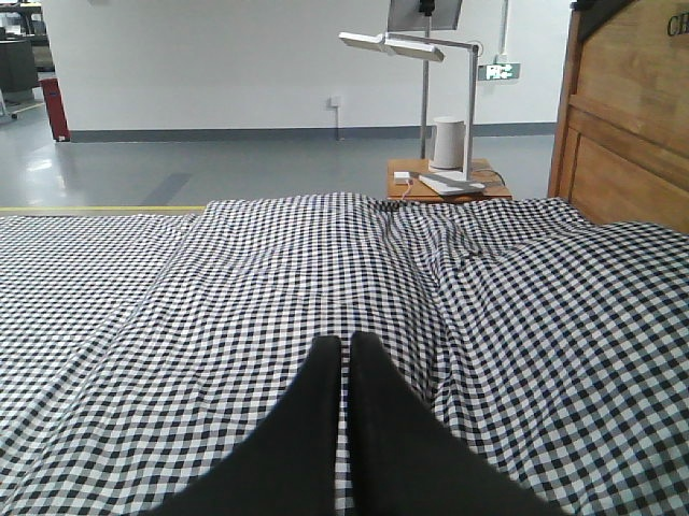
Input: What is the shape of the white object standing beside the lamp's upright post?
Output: The white object is roughly cylindrical.
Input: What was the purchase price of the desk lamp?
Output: The purchase price of the lamp cannot be determined from the photo.
Input: If I'm looking through this camera, how far away is the point at (x=498, y=229)? A rough figure will do.
Output: 1322mm
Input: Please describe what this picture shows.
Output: The picture shows a broad surface covered with black-and-white checked fabric, with a white lamp and a white object at its far side, a wooden panel on the right, and a large indoor space with a pale wall behind.
Input: farther from camera: the spot at (x=270, y=280) or the point at (x=600, y=120)?
Output: the point at (x=600, y=120)
Input: distance from camera to the point at (x=384, y=252)? A rough figure will do.
Output: 1092mm
